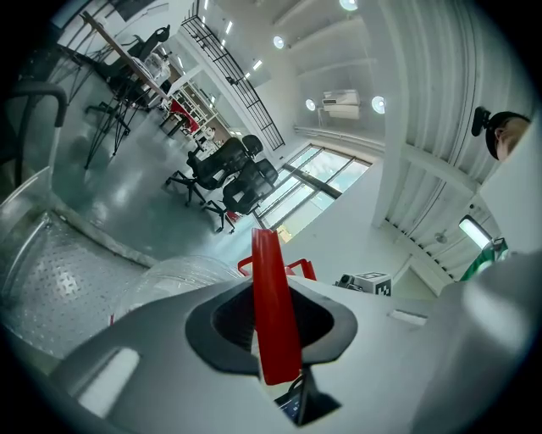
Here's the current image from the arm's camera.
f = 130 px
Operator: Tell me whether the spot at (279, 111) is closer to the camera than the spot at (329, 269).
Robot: no
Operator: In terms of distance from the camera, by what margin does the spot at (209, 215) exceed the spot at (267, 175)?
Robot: about 0.29 meters
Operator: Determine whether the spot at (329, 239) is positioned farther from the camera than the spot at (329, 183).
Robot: no
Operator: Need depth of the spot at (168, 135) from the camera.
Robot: about 2.41 meters
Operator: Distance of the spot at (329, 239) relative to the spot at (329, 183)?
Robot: about 2.21 meters
